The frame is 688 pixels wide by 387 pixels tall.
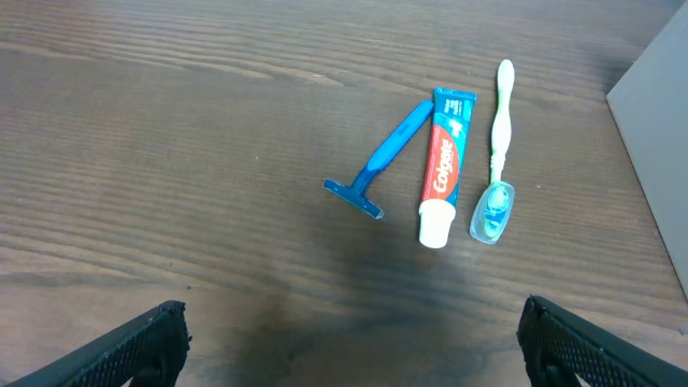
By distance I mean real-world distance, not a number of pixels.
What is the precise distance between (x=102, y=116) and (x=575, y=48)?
424 mm

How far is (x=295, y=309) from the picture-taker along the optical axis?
7.59 inches

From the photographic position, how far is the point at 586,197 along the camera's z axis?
0.241 m

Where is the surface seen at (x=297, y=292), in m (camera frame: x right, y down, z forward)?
(-0.028, 0.056, 0.198)

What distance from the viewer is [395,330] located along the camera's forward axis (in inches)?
7.43

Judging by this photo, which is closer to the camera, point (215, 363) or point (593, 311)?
point (215, 363)

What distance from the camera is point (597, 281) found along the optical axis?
0.681ft

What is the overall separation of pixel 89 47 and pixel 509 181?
37.3cm

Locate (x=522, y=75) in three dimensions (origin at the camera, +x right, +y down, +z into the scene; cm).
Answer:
(15.8, -10.6, 31.0)

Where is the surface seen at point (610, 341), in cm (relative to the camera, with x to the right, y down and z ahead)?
(5.2, 2.9, 6.8)

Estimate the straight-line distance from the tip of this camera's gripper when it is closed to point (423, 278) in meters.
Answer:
0.120

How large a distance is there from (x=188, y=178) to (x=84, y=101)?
0.124 meters

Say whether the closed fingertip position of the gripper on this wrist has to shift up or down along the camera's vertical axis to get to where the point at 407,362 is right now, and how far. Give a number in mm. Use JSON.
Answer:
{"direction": "down", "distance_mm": 54}

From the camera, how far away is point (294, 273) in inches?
8.03

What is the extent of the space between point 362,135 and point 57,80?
0.258 metres

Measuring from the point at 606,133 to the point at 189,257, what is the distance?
12.56 inches

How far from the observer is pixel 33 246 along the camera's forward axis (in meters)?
0.207

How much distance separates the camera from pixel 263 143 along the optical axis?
25.7 centimetres

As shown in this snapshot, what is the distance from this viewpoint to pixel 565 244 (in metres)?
0.220

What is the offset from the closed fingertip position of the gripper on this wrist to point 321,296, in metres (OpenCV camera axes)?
(-0.013, 0.024, 0.102)

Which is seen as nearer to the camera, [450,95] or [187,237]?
[187,237]

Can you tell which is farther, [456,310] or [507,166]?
[507,166]

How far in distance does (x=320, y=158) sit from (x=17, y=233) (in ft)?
0.634

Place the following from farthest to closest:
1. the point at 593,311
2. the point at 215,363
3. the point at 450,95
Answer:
the point at 450,95 → the point at 593,311 → the point at 215,363

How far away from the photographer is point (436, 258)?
0.212m

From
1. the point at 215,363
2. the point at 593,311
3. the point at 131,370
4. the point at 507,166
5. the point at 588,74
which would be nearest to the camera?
the point at 131,370

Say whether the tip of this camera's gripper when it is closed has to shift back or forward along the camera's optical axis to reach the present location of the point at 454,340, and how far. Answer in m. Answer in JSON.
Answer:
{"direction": "forward", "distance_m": 0.091}
